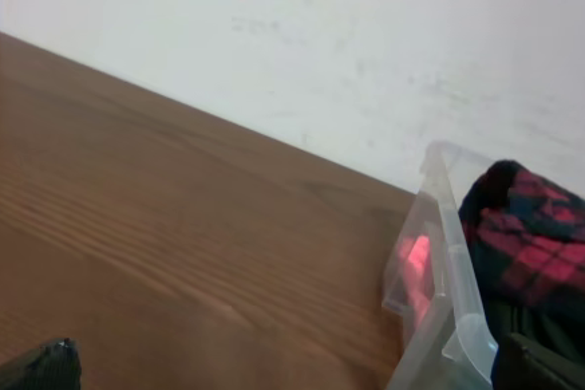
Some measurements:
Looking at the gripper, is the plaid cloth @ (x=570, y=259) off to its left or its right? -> Right.
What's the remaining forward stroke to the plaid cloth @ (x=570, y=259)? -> Roughly 14.7 cm.
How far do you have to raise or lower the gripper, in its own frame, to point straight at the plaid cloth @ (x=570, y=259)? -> Down: 7.1 cm.
